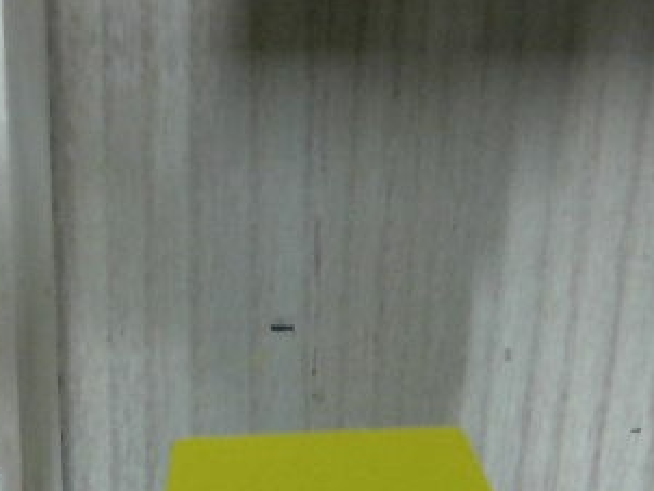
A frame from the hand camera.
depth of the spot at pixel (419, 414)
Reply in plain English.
About 0.238 m.
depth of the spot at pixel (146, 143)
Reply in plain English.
About 0.211 m.
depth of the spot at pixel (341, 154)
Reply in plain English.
About 0.218 m.
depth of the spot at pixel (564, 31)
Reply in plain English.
About 0.217 m.
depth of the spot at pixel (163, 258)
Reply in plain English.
About 0.219 m.
